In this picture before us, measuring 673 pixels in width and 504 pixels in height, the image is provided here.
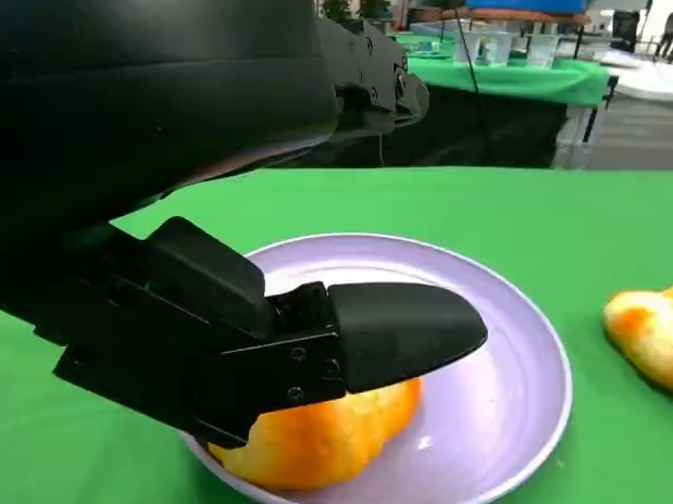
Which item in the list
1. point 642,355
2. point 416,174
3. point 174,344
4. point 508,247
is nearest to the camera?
point 174,344

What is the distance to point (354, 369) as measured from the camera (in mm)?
96

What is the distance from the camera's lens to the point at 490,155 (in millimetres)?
881

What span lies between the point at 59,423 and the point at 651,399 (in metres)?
0.283

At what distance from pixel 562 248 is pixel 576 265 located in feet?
0.094

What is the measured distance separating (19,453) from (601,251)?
0.396 m

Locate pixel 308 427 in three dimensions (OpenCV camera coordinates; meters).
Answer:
(-0.010, 0.062, 0.151)

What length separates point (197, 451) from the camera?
157 millimetres

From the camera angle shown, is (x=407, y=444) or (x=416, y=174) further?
(x=416, y=174)

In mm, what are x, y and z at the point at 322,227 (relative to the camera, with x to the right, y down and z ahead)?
(-12, -22, 377)

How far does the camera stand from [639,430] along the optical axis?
0.192m

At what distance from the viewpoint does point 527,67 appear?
2.665 ft

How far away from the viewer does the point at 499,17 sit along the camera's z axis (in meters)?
0.850

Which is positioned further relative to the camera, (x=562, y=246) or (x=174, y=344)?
(x=562, y=246)

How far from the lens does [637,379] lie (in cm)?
22.0

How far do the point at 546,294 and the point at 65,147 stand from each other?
0.297 m

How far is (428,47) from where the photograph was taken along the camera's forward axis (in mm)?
1015

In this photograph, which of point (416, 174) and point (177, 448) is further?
point (416, 174)

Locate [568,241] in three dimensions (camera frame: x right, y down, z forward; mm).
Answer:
(197, -9, 359)

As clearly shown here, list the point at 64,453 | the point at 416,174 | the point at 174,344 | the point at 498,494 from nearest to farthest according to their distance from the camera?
the point at 174,344 → the point at 498,494 → the point at 64,453 → the point at 416,174

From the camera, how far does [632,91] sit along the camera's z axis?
2.947ft

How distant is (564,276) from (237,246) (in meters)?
0.251

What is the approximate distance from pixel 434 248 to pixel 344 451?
0.533 feet
